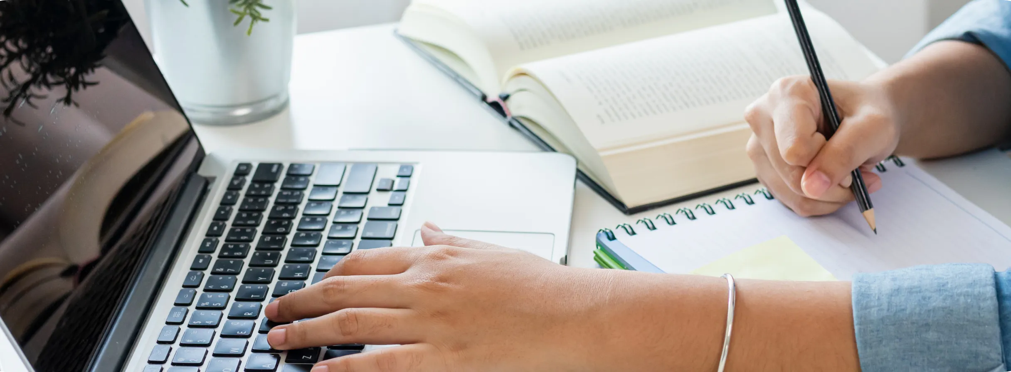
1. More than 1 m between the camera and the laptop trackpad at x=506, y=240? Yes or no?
no
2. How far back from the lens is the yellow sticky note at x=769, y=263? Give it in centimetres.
roughly 51.1 cm
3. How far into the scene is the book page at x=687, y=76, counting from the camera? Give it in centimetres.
roughly 64.6 cm
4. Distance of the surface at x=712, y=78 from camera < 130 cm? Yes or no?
yes
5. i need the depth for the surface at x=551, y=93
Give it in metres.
roughly 0.620 m
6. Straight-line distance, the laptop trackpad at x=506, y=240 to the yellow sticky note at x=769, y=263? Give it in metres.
roughly 0.126 m
